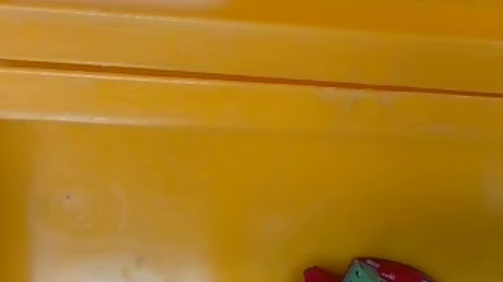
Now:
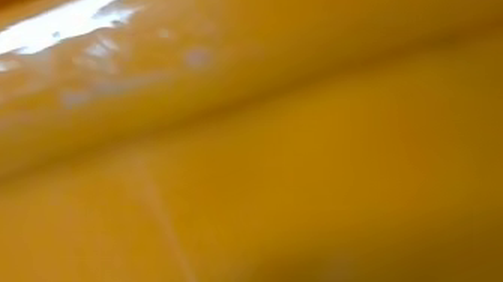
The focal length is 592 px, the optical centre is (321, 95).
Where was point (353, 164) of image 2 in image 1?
[433, 169]
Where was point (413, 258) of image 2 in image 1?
[439, 227]
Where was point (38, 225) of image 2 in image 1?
[265, 140]
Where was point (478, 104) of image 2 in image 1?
out of view
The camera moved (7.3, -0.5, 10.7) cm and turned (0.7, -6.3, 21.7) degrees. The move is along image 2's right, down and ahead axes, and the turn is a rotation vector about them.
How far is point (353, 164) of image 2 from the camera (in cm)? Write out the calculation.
Same point in image 1: (433, 169)
Lens distortion: small
With the camera's turn undone = (433, 169) rotated by (-0.7, 6.3, -21.7) degrees = (522, 118)
Parallax in x = 522 - 353 = 169 px
Pixels from centre = 522 - 321 = 201 px
Depth = (focal length · move right - pixels from centre · move ahead) / parallax = (592 · 7.3 - 201 · 10.7) / 169 = (4321.6 - 2150.7) / 169 = 2170.9 / 169 = 12.8 cm
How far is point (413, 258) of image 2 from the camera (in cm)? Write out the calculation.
Same point in image 1: (439, 227)
Lens distortion: small
With the camera's turn undone = (439, 227) rotated by (-0.7, 6.3, -21.7) degrees = (551, 172)
Parallax in x = 551 - 413 = 138 px
Pixels from centre = 551 - 321 = 230 px
Depth = (focal length · move right - pixels from centre · move ahead) / parallax = (592 · 7.3 - 230 · 10.7) / 138 = (4321.6 - 2461) / 138 = 1860.6 / 138 = 13.5 cm
